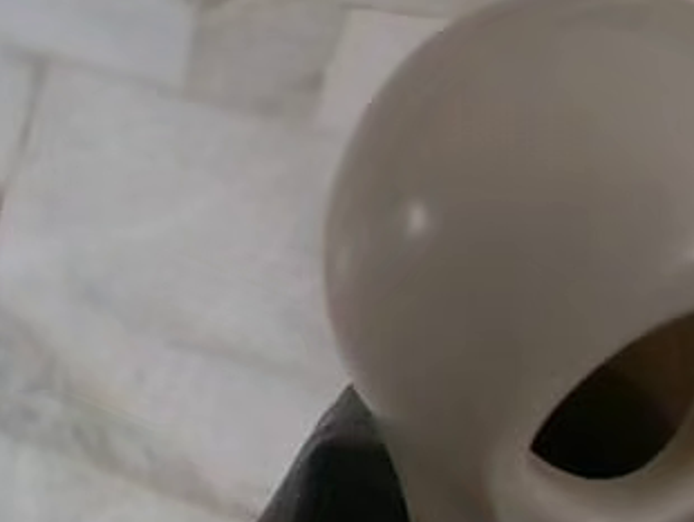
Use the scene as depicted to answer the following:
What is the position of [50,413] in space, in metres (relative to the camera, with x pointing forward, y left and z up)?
(0.789, 0.246, -0.129)

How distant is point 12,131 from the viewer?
874mm

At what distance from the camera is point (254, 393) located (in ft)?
2.40

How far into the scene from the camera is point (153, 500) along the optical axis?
0.74 meters

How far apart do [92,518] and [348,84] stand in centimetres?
41.7

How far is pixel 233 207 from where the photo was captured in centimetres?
78.4

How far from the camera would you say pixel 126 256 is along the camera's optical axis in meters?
0.80

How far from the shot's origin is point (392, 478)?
6.7 centimetres

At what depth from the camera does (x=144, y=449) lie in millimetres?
752

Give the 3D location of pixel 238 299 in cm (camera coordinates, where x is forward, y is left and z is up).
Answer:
(75.7, 8.6, -3.2)

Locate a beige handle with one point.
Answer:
[589,287]

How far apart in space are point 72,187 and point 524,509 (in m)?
0.83

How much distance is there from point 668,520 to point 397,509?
19 millimetres

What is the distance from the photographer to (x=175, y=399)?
75.2 centimetres
